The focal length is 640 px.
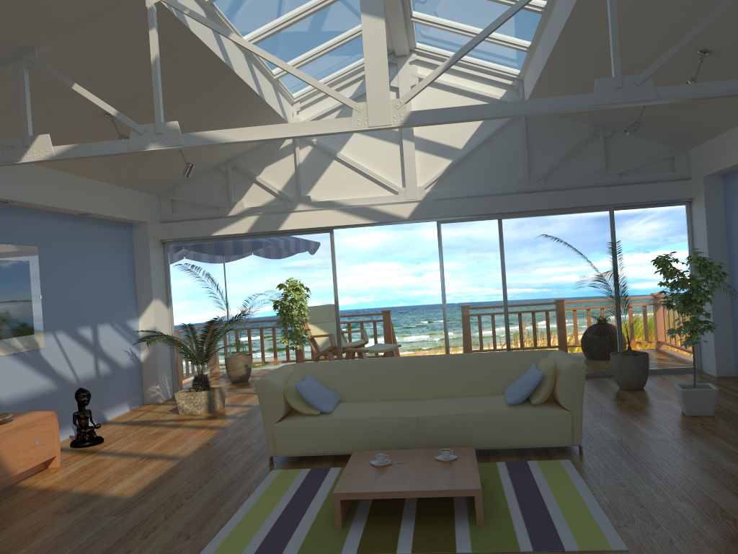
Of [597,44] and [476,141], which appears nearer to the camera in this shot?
[597,44]

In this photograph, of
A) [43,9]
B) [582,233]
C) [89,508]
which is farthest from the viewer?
[582,233]

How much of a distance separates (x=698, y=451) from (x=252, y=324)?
5.24 metres

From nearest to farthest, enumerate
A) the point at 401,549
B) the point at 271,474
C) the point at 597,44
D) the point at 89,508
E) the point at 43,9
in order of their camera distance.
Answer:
the point at 401,549
the point at 43,9
the point at 89,508
the point at 271,474
the point at 597,44

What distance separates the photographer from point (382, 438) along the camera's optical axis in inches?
183

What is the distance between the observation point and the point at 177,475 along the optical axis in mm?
4695

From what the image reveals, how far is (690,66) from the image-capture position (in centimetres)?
512

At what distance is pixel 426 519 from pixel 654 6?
3.67m

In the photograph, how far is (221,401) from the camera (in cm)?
717

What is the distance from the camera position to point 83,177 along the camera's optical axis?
6405 millimetres

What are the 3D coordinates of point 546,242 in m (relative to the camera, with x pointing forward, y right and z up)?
(7.57, 2.10, 0.41)

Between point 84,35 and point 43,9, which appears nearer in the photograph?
point 43,9

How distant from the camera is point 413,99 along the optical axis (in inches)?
306

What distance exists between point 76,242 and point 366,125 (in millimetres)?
4096

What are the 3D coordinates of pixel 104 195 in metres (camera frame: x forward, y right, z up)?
(6.78, -2.81, 0.86)

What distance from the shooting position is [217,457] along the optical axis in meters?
5.11

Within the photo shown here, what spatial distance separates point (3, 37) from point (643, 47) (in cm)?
455

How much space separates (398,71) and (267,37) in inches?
87.8

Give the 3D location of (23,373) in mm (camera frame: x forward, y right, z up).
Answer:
(5607, -3032, -844)

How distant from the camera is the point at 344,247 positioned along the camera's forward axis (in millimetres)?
14327

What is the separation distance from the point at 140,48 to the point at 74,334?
124 inches

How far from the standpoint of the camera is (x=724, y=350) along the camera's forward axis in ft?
23.0

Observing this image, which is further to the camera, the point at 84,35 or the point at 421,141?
the point at 421,141
